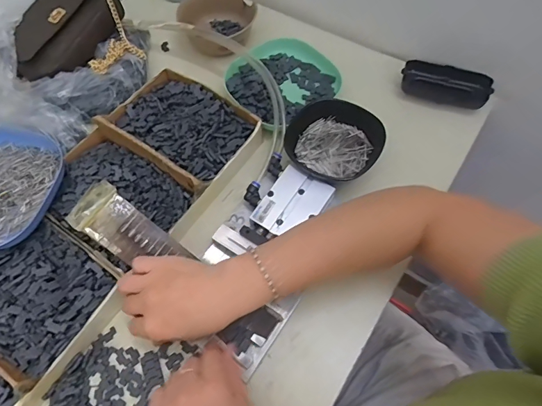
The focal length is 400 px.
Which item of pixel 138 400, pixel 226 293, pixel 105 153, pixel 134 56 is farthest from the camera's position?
pixel 134 56

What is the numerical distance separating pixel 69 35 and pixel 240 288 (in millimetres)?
422

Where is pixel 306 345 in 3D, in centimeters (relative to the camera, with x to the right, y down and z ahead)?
(3.5, 14.5, 41.4)

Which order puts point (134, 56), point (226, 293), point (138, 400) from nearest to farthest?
point (226, 293)
point (138, 400)
point (134, 56)

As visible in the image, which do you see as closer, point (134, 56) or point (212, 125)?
point (212, 125)

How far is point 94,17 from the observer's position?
52.7 centimetres

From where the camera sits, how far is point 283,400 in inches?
15.35

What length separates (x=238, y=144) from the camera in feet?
1.580

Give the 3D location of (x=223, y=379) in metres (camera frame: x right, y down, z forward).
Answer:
(-0.039, 0.142, 0.323)

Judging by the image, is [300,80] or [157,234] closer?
[157,234]

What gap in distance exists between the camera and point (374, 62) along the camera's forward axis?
1.856 feet

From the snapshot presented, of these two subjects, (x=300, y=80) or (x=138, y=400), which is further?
(x=300, y=80)

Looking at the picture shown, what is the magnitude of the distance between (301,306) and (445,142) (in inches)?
11.20

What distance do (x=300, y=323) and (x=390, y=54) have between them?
0.397 m

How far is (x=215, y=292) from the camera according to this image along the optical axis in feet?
1.153

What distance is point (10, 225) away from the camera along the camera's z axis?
0.421m

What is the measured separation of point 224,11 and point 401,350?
1.794 feet

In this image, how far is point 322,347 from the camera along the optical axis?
1.356 ft

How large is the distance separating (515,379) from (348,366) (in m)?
0.156

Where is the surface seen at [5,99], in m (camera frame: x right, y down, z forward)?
(-0.324, -0.127, 0.472)

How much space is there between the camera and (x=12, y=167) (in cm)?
43.7

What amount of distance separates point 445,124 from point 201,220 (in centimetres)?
33.1

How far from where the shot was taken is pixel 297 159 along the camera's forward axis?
1.545 feet
